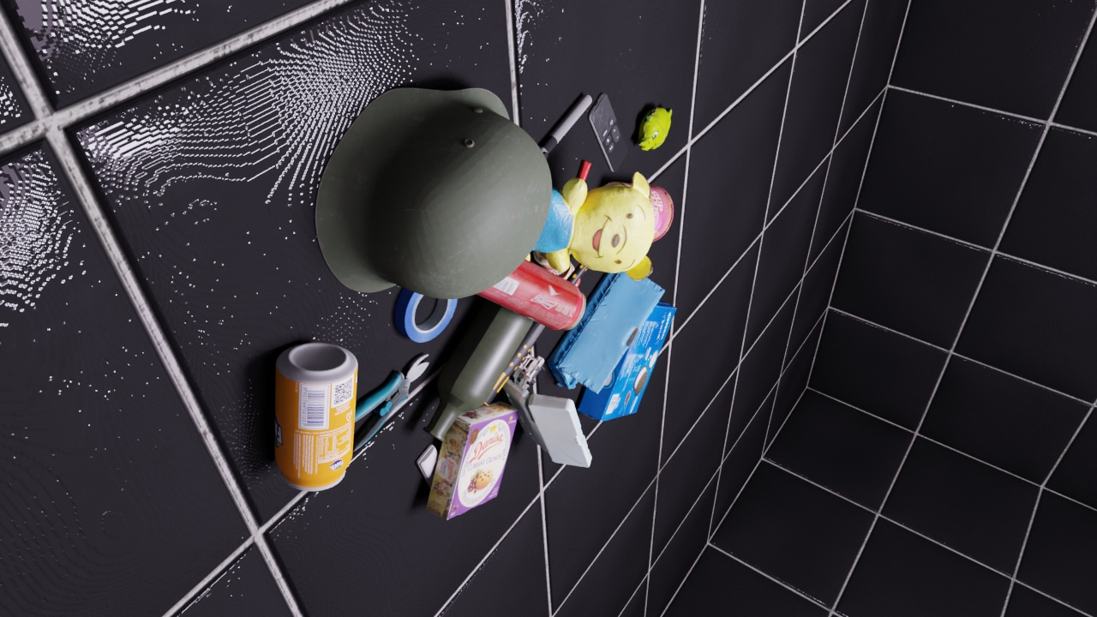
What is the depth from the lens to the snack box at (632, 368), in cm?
152.3
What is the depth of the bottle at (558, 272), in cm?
116.3
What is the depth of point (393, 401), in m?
0.947
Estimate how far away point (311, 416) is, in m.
0.772
